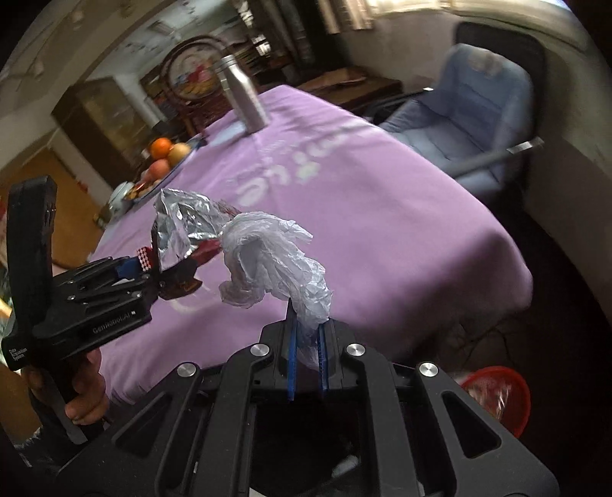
Is pixel (388, 169) nearer the camera than pixel (375, 219), or is it the reverse?
Options: pixel (388, 169) | pixel (375, 219)
=> pixel (375, 219)
ok so pixel (345, 44) and pixel (486, 288), which one is further away from the camera in this shot
Options: pixel (486, 288) | pixel (345, 44)
=> pixel (345, 44)
Tell me: pixel (482, 215) or pixel (348, 83), which is nearer the camera?
Options: pixel (482, 215) | pixel (348, 83)
=> pixel (482, 215)
Could you check if pixel (202, 147) is closer to the camera than 0.4 metres?
Options: Yes | No
=> No
